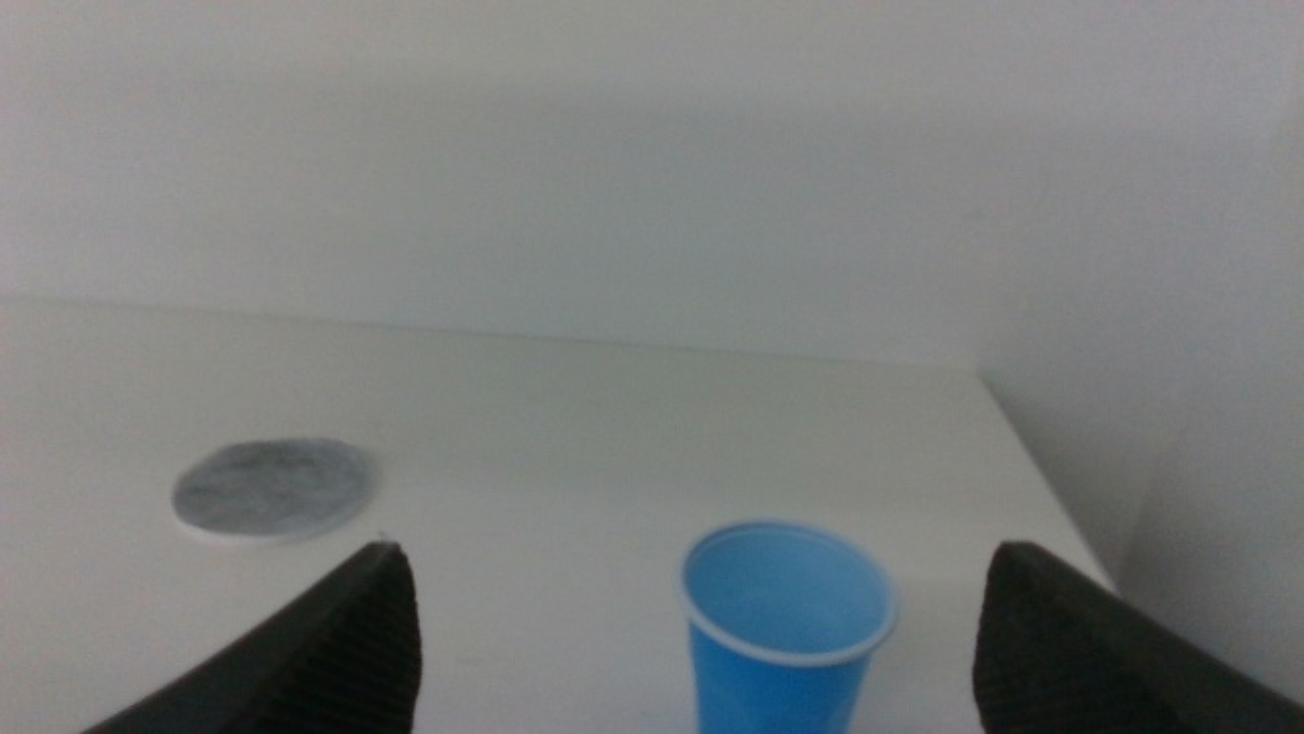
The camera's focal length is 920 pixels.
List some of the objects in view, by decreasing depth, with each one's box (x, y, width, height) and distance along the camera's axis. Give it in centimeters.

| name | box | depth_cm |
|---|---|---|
| gray round coaster | [173, 438, 200, 100] | 46.1 |
| blue plastic cup | [681, 520, 215, 214] | 33.0 |

